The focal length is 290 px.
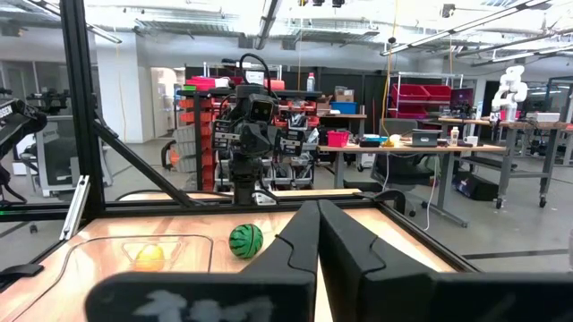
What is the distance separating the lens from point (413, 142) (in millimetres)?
2883

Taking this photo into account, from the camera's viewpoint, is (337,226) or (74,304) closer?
(337,226)

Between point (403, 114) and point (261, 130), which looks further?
point (403, 114)

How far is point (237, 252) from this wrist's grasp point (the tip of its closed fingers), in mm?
456

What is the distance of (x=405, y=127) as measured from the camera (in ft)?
11.201

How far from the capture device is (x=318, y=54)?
17.061 ft

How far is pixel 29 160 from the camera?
102.94 inches

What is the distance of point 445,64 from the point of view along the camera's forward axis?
211.21 inches

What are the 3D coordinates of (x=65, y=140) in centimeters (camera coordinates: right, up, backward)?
(-197.0, 19.5, -254.5)

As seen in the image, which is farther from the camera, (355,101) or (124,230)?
(355,101)

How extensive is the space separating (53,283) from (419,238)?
26.55 inches

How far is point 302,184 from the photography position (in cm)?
261.2

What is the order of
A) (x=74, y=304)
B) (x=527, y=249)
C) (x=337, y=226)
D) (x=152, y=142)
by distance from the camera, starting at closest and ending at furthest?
(x=337, y=226) < (x=74, y=304) < (x=527, y=249) < (x=152, y=142)

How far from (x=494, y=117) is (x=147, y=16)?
17.272 ft

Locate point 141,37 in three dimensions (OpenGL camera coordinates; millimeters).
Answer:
(-2597, 2223, -5080)

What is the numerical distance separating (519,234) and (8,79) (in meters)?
7.018

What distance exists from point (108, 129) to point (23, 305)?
39.8cm

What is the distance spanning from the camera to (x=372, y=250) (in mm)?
66

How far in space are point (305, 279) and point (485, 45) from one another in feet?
21.684

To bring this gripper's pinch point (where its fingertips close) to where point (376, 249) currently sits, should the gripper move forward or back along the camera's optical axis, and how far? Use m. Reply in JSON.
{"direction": "back", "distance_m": 0.042}

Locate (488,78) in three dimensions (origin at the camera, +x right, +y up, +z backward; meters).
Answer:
(3.730, 1.577, -5.348)

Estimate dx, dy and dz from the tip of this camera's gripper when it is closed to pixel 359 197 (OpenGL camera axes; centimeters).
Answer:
(20.0, -8.3, -74.7)

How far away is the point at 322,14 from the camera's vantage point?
4.603m

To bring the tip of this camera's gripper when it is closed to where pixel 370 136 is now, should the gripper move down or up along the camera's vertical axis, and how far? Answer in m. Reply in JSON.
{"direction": "up", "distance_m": 0.279}

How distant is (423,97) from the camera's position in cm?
489.3

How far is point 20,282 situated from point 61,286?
0.071m

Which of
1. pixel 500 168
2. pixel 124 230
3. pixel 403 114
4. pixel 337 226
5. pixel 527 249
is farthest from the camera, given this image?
pixel 403 114
